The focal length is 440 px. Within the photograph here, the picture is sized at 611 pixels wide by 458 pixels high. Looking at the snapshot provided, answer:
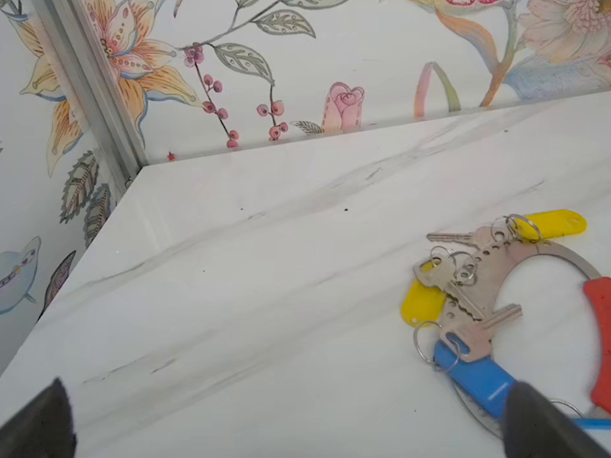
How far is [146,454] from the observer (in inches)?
9.79

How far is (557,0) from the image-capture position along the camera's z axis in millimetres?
429

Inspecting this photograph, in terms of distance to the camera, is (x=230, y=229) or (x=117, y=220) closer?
(x=230, y=229)

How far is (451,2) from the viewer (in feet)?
1.43

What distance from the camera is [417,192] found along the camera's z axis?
36.9 centimetres

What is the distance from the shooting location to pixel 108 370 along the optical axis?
0.29m

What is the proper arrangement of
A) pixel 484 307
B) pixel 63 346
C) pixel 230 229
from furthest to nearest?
pixel 230 229, pixel 63 346, pixel 484 307

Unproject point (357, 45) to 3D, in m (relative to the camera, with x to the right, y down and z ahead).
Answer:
(0.057, -0.191, 0.465)

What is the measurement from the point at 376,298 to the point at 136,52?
1.265 ft

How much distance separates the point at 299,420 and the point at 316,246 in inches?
5.09

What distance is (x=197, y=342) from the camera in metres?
0.30

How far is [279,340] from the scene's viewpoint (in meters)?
0.29

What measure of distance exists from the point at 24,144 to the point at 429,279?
38.8cm

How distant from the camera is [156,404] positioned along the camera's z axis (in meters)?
0.27

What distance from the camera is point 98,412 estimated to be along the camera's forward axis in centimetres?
27.4

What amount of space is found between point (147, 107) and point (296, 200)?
254mm

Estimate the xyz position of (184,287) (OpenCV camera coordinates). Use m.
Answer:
(-0.094, 0.040, 0.342)

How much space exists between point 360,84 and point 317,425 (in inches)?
14.01

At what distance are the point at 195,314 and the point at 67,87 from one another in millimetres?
317

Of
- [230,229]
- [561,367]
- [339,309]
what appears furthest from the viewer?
[230,229]

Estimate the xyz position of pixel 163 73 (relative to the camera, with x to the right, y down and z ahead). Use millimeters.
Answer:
(-169, -174, 494)

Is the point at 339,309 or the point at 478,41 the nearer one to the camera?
the point at 339,309

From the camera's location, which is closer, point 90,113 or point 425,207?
point 425,207
